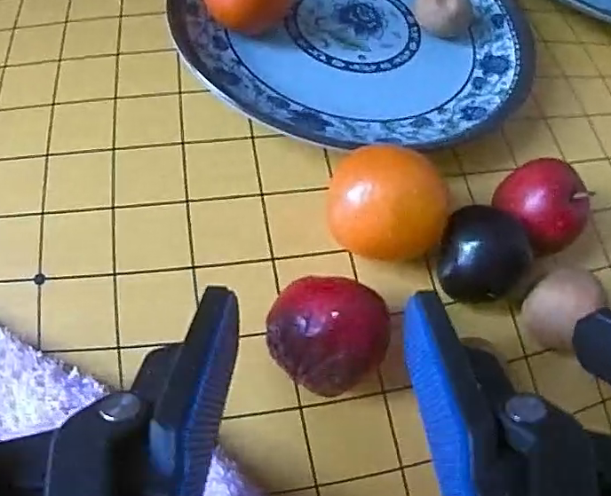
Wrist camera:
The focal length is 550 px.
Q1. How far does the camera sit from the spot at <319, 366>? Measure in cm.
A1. Roughly 12.7cm.

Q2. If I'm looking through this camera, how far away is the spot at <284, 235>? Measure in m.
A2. About 0.166m.

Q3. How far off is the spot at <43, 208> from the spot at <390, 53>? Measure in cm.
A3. Estimated: 13.9cm.

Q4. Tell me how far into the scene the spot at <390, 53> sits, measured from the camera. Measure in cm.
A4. Looks like 19.9cm.

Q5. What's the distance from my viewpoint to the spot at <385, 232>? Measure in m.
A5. Somewhere near 0.144m.

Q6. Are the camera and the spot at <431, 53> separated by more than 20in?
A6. no

